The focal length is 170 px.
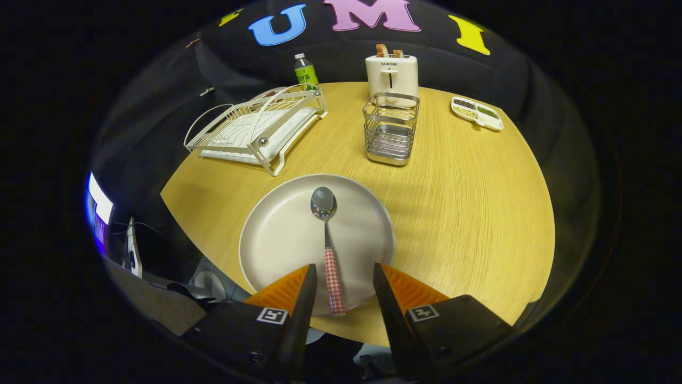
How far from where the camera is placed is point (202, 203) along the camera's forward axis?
292 millimetres

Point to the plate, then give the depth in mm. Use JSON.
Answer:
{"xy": [282, 240], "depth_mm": 211}

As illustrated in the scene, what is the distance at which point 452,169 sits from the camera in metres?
0.234

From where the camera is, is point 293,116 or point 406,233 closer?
point 406,233

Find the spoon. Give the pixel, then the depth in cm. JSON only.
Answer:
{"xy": [325, 234], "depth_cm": 20.3}

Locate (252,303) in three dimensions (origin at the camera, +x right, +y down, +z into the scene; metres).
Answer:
(-0.055, 0.071, 0.074)

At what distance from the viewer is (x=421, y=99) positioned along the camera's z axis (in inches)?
15.21

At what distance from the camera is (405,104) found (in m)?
0.339

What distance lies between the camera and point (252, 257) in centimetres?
19.4

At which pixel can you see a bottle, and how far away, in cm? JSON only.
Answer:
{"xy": [306, 72], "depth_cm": 38.2}

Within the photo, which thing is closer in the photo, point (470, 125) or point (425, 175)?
point (425, 175)

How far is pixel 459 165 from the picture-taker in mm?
236

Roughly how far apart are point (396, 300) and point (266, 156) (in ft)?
1.108

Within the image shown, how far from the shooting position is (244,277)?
19.0cm

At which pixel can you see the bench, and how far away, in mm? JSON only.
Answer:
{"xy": [469, 213], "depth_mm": 189}

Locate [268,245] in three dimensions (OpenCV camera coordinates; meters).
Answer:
(-0.102, 0.071, 0.208)

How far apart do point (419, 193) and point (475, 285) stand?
0.521ft

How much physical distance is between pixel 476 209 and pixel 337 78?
31.61 inches

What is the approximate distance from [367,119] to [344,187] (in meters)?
0.108

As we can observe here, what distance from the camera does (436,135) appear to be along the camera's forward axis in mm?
285

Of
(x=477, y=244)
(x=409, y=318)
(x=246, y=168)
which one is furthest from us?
(x=246, y=168)

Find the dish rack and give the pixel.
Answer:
(256, 128)

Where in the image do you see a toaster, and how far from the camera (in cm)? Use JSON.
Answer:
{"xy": [391, 74], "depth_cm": 27.7}
